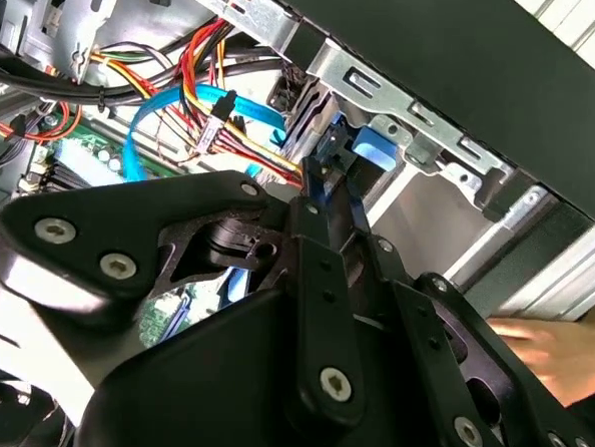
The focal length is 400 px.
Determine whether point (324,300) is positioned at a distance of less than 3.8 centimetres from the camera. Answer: no
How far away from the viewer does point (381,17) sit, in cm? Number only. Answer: 11.2
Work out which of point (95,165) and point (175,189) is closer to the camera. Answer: point (175,189)
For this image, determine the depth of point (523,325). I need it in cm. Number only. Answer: 38.7
